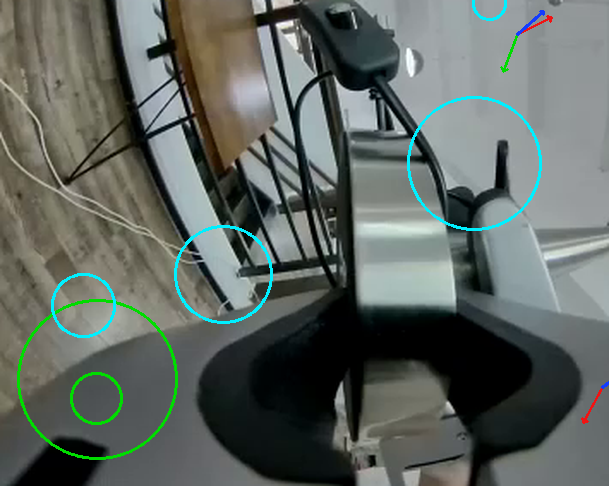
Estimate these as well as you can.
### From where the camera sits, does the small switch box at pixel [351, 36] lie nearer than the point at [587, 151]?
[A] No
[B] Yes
B

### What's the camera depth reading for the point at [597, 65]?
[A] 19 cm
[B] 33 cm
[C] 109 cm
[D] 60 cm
C

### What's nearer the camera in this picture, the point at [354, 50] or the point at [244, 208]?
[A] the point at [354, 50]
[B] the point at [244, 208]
A

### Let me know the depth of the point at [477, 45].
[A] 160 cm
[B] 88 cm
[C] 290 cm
C

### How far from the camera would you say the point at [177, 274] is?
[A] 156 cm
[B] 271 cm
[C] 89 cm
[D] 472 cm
A

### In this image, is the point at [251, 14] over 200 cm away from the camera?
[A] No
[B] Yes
A

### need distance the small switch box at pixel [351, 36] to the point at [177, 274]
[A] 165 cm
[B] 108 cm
A

